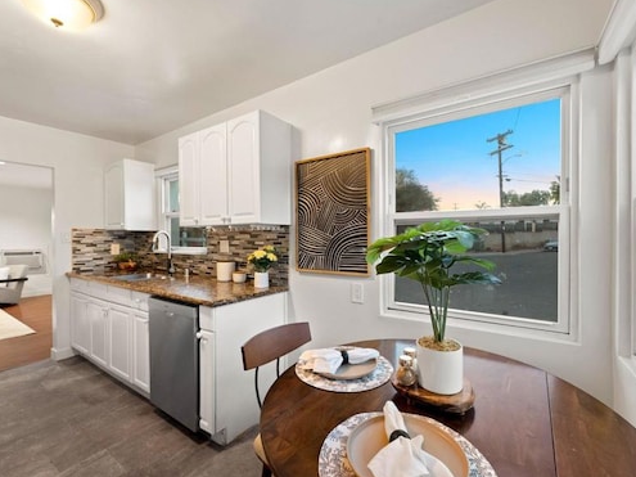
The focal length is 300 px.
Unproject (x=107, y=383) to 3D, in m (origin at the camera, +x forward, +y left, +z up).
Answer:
(2.67, 1.80, -1.26)

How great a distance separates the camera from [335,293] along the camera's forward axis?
2.06m

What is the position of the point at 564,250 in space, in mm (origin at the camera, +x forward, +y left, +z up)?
(1350, -1177, -57)

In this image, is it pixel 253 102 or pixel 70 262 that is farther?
pixel 70 262

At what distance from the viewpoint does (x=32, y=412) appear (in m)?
2.24

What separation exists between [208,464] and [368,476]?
58.7 inches

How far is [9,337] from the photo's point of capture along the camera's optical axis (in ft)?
12.8

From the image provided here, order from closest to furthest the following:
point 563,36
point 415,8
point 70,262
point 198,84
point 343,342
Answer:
point 563,36 → point 415,8 → point 343,342 → point 198,84 → point 70,262

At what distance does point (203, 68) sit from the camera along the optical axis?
84.7 inches

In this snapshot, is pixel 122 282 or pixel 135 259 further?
pixel 135 259

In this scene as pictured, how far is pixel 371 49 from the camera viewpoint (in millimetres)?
1910

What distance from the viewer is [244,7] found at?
1581 millimetres

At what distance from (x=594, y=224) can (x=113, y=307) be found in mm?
3265

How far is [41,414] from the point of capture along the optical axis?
2206 mm

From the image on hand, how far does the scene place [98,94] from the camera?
8.43ft

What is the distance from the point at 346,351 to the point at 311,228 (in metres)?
1.10

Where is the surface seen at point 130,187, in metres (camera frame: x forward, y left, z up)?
(3.37, 1.97, 0.54)

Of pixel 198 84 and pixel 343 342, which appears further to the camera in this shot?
pixel 198 84

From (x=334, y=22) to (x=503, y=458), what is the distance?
2007 millimetres

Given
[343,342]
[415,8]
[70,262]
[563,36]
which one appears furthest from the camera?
[70,262]

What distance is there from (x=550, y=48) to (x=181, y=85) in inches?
92.5

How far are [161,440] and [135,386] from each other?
0.69m

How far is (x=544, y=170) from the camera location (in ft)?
4.73
